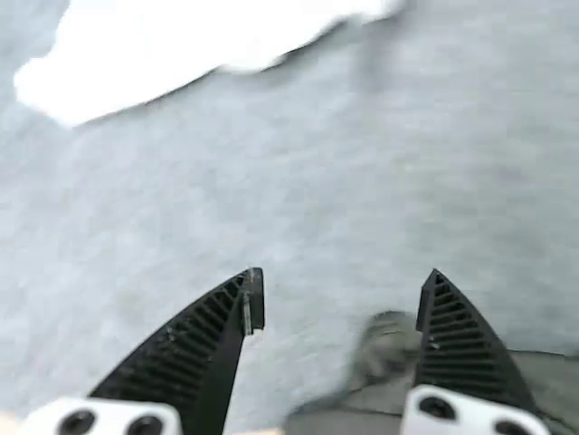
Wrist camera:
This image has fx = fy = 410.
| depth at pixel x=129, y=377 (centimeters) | 9 |
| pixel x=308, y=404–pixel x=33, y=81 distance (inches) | 11 |
